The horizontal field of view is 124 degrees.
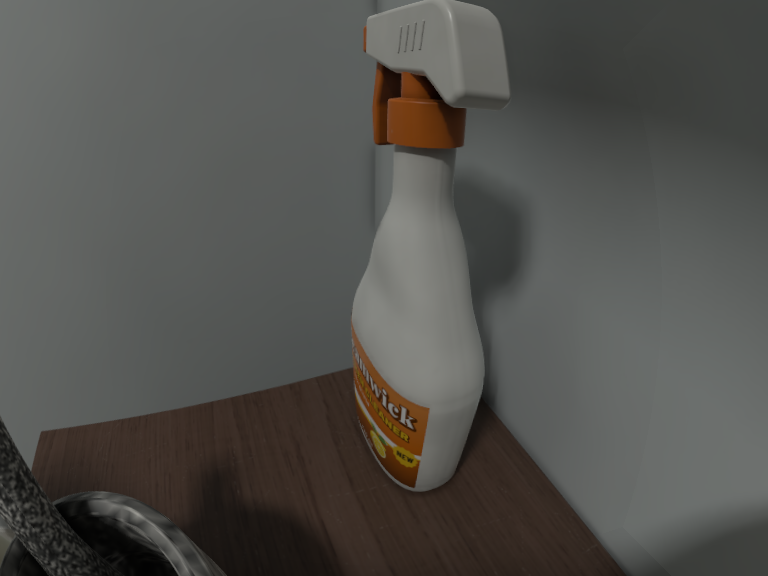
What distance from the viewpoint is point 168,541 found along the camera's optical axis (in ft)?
0.313

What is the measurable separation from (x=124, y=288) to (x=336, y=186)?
28.9 centimetres

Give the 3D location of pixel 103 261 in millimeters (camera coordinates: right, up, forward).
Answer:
(-326, 31, 320)

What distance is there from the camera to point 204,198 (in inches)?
13.54

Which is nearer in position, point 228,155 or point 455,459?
point 455,459

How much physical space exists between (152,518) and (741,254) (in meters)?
0.259

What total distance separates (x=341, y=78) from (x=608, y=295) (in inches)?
13.19

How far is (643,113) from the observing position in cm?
11.3

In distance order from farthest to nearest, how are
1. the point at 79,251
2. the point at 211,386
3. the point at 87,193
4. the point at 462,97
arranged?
the point at 211,386 > the point at 79,251 > the point at 87,193 > the point at 462,97

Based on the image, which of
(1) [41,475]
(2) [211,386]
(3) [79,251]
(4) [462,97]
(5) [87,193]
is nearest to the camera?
(4) [462,97]

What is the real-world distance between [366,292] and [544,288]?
108 millimetres

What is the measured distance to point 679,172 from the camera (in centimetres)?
10.5

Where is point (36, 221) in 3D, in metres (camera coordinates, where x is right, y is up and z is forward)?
(-0.394, 0.075, 0.257)

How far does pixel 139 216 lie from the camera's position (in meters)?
0.319

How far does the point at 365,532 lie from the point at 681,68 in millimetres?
295

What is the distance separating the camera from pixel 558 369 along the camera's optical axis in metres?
0.200

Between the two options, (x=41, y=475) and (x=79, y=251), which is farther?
(x=79, y=251)

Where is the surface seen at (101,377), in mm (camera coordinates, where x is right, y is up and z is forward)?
(-405, -128, 383)

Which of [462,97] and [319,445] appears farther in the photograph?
[319,445]

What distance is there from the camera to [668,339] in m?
0.125

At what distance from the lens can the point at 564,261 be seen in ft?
0.595

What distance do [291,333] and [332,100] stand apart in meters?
0.309

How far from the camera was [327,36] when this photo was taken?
1.001 ft
